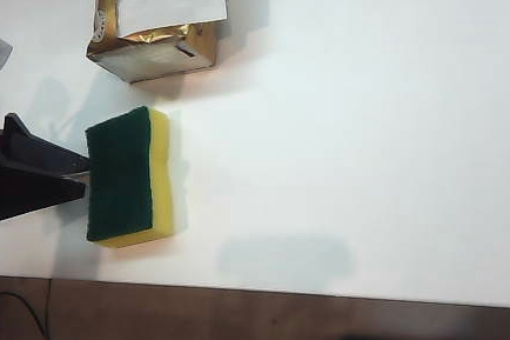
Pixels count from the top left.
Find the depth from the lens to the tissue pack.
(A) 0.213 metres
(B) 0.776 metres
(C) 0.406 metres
(C)
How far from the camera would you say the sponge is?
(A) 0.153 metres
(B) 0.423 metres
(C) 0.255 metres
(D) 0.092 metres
(B)
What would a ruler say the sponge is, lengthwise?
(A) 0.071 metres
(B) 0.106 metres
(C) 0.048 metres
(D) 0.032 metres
(B)
